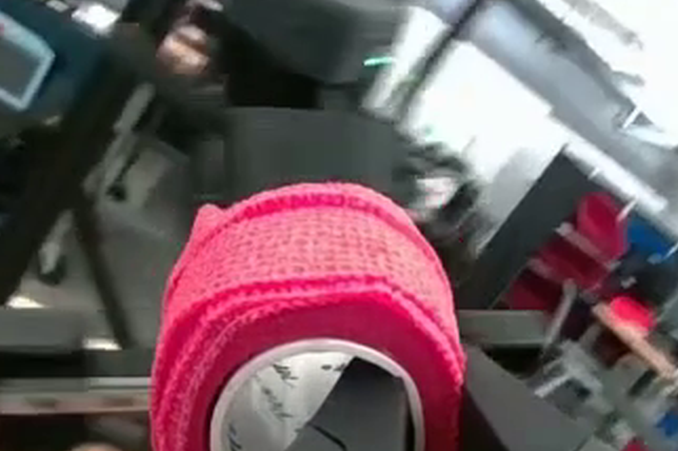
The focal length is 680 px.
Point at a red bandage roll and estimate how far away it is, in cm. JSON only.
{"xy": [308, 285], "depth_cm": 9.2}
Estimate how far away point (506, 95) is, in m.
4.860
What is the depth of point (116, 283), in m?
0.651
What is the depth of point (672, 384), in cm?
351.9
